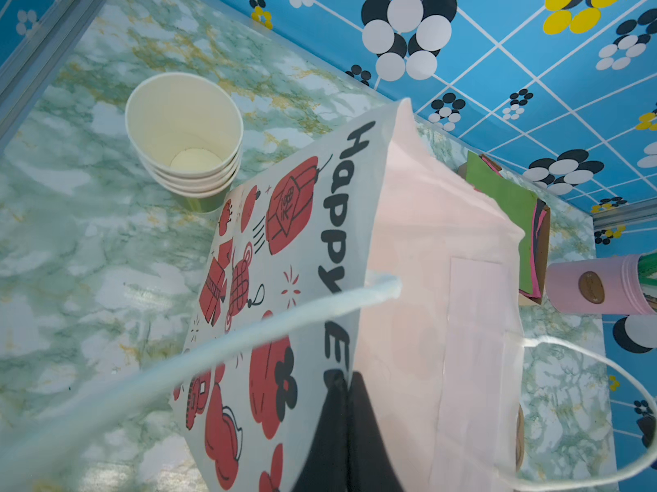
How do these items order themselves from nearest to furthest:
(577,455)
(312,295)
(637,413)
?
(312,295)
(577,455)
(637,413)

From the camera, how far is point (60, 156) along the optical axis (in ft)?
1.11

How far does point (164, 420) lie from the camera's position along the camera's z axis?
1.091ft

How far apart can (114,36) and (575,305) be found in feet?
2.96

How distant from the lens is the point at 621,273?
46.7 centimetres

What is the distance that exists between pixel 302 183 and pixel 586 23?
1.668 ft

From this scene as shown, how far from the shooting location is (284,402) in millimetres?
116

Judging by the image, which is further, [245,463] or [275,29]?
[275,29]

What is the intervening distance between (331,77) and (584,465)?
84.5 centimetres

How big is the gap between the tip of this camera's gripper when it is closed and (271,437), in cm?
4.7

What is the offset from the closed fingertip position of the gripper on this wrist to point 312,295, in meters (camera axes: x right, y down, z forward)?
(-0.011, -0.026, 0.020)

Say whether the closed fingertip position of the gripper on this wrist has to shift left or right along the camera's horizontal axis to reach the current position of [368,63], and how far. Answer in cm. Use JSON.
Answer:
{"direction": "right", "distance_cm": 7.2}

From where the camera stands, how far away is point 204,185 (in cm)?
26.2

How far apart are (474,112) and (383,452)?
2.065 ft

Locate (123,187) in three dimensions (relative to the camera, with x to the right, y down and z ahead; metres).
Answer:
(-0.252, -0.069, 0.354)

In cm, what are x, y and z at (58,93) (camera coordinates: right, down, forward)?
(-32.8, -17.5, 34.6)

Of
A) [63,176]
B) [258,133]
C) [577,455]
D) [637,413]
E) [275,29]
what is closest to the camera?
[63,176]

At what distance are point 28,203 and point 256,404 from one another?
368mm

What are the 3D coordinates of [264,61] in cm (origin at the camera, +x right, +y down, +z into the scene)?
(-10.5, -28.8, 44.7)

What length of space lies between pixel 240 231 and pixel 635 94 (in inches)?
26.22

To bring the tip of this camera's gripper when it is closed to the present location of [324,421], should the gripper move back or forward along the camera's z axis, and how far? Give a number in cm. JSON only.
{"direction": "back", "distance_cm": 2.4}

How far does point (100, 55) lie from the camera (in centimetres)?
36.7

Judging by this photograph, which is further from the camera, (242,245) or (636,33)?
(636,33)

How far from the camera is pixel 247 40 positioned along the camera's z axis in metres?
0.44

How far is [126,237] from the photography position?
0.35m

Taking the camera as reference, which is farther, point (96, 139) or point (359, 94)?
point (359, 94)

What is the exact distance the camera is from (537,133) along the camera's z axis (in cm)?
54.3
